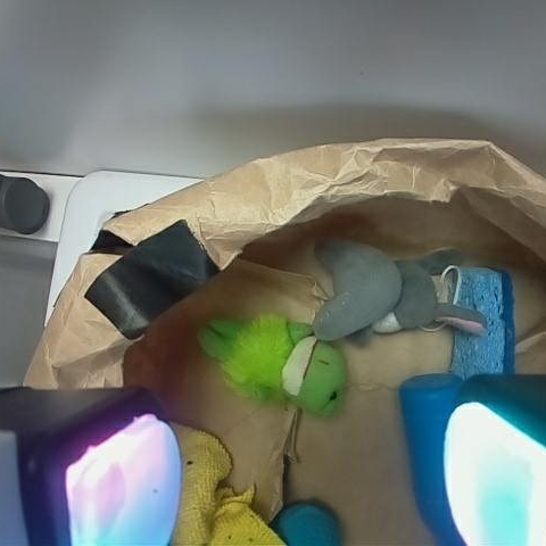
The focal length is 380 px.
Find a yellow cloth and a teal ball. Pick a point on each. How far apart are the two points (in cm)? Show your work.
Yellow cloth: pixel (198, 491), depth ~ 18.1 cm
Teal ball: pixel (306, 527), depth ~ 17.8 cm
Difference across the image ~ 5.6 cm
Depth difference = 18.1 - 17.8 = 0.3 cm
Straight-line distance = sqrt(difference across the image**2 + depth difference**2) = sqrt(5.6**2 + 0.3**2) = 5.6 cm
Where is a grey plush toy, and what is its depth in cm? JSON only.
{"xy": [374, 294], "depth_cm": 16.7}
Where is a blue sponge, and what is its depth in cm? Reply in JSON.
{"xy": [481, 355], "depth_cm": 17.4}
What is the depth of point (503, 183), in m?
0.121
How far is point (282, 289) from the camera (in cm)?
20.8
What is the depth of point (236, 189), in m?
0.121
